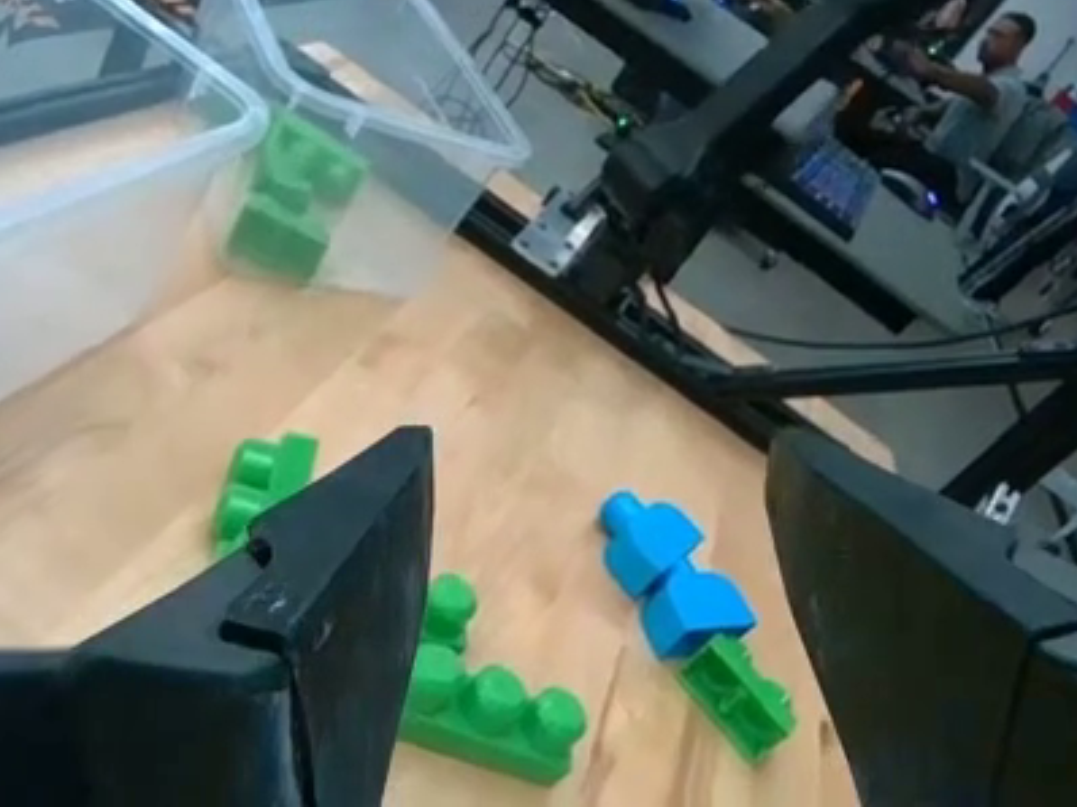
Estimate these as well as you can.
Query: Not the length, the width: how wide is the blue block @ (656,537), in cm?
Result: Just about 6.0 centimeters.
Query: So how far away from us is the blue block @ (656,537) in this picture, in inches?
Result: 22.0 inches from the camera.
